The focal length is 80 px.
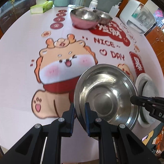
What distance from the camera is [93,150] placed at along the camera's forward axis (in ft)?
0.479

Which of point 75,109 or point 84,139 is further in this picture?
point 84,139

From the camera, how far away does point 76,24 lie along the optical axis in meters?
0.241

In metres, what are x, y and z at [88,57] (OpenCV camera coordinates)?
(0.021, -0.074, 0.225)

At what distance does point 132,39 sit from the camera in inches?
14.56

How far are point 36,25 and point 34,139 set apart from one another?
0.390 meters

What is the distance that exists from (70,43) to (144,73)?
0.327m

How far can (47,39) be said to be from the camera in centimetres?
21.5

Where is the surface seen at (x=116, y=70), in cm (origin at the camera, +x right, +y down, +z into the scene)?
(7.5, -2.5, 15.4)

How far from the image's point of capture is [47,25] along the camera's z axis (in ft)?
0.783

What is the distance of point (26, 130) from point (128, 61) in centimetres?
40.9

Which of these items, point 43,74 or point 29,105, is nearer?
point 29,105

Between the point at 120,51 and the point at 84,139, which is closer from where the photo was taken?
the point at 84,139

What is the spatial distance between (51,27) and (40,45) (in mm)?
108

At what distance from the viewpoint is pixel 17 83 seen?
0.502ft

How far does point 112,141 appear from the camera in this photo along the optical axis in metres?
0.045

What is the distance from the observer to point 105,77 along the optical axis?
164 millimetres

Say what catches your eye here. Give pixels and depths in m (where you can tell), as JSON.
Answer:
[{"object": "pill bottle", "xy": [93, 4]}, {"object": "white appliance", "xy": [138, 16]}, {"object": "smaller steel bowl", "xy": [104, 17]}, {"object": "pink steel bowl", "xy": [84, 18], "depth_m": 0.201}, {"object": "round table", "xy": [16, 62], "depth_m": 0.167}, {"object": "green tissue pack", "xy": [41, 7]}]
